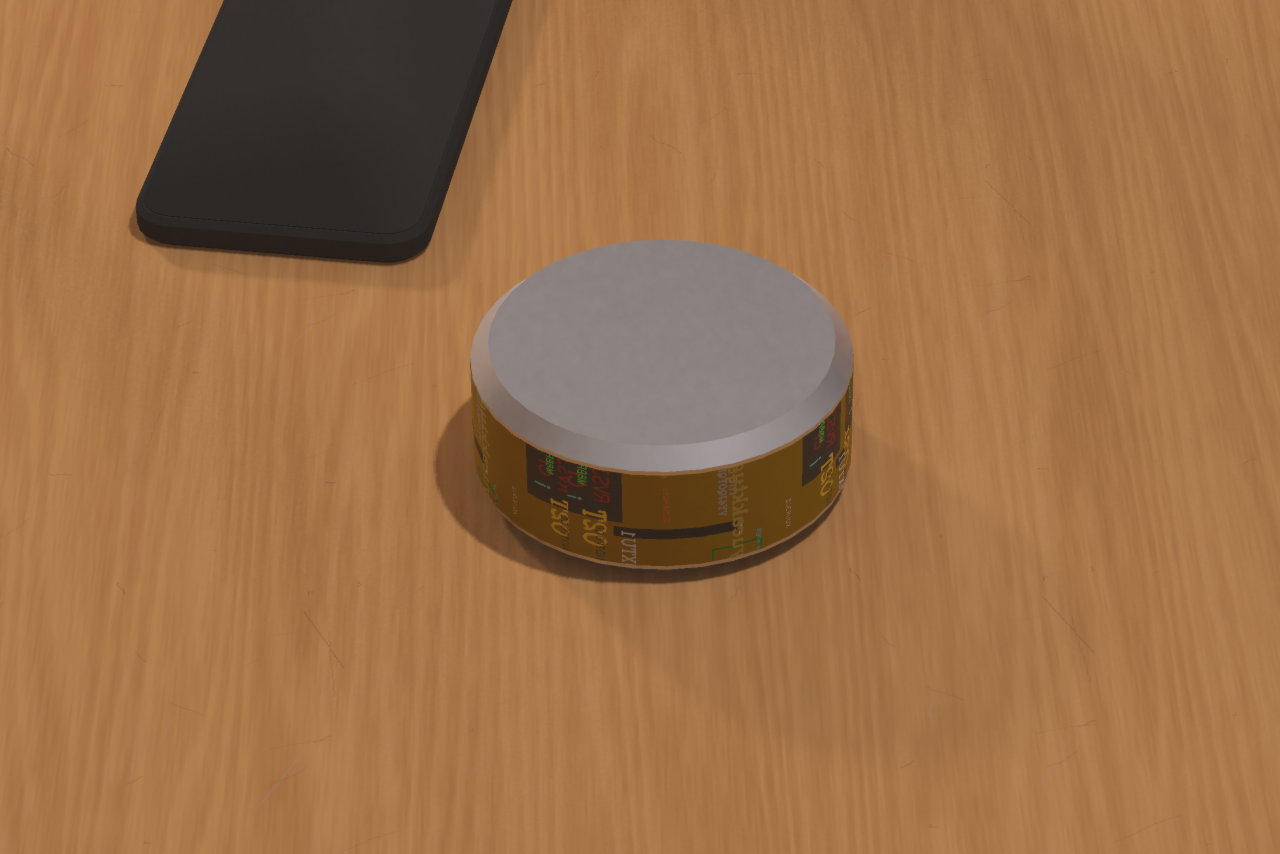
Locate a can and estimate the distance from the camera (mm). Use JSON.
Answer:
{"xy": [662, 405], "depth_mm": 975}

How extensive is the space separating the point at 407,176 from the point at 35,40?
4.95 inches

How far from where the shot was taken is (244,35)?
1.145 meters

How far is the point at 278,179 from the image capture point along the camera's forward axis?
109.4cm

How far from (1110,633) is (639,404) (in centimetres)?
11.3

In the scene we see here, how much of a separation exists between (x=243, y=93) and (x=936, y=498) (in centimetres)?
22.7

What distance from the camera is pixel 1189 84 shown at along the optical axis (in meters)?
1.137

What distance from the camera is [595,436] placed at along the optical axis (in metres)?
0.967

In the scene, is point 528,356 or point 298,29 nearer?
point 528,356

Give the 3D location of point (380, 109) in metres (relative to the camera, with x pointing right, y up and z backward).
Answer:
(-0.065, 0.079, -1.117)

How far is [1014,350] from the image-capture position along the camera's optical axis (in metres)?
1.048

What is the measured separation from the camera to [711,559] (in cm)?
97.9

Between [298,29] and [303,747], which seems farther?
[298,29]

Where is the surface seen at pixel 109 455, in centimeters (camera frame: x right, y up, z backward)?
(-12.0, -0.6, -102.1)

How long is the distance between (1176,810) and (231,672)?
0.665 ft

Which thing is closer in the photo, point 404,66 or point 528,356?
point 528,356

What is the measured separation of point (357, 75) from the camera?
3.707 feet

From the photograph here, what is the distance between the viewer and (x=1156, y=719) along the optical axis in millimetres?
944
